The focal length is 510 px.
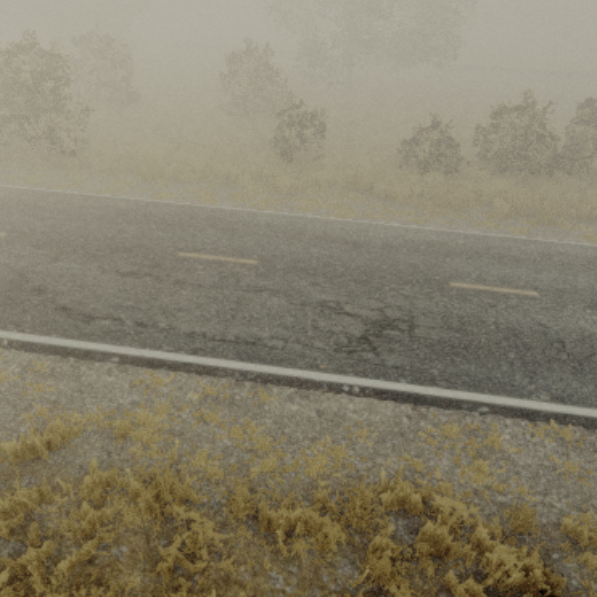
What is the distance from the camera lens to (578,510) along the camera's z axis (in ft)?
22.0

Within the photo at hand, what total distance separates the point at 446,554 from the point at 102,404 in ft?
16.2

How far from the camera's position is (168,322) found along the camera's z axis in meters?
8.97

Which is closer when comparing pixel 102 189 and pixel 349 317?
pixel 349 317

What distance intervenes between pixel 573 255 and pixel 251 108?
59.9 feet

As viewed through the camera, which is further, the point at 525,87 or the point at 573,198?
the point at 525,87

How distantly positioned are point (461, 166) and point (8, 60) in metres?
16.2

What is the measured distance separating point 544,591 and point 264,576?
266 centimetres

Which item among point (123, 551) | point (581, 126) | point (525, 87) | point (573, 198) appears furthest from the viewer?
point (525, 87)

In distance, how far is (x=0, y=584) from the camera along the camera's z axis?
178 inches

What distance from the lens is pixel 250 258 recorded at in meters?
11.5

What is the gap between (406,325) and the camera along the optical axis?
973cm

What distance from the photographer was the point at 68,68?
684 inches

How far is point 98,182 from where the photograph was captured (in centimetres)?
1597

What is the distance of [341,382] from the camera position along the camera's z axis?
818 centimetres

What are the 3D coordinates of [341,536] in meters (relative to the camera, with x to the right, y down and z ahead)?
(0.44, 2.54, 5.37)

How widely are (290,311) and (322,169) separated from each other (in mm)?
10590

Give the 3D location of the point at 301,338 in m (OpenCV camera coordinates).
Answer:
(0.01, 0.73, 9.01)

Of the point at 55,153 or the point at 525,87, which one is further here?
the point at 525,87

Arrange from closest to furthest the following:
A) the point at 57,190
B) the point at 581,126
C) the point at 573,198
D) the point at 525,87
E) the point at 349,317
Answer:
the point at 349,317 < the point at 57,190 < the point at 573,198 < the point at 581,126 < the point at 525,87

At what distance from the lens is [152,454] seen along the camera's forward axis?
21.3ft

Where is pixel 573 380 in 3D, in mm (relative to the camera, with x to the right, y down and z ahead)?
(4379, 1379, 8892)

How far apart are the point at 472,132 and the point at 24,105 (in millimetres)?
18870
